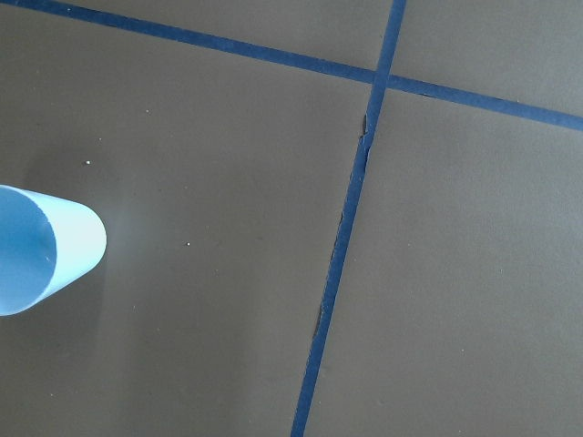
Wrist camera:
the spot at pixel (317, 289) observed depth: 324 millimeters.
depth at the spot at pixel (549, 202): 317 millimeters.
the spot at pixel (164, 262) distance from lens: 326 millimeters.
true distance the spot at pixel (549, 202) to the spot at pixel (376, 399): 199 millimeters.
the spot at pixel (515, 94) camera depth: 315 millimeters.
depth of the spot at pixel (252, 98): 319 millimeters.
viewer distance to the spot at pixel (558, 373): 322 millimeters.
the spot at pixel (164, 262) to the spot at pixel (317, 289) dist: 120 millimeters.
